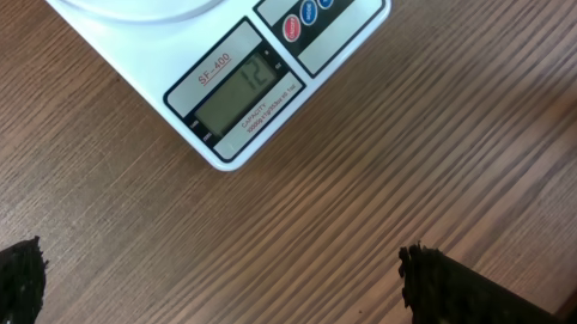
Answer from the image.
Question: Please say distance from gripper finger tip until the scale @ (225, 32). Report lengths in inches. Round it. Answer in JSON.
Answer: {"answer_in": 6}

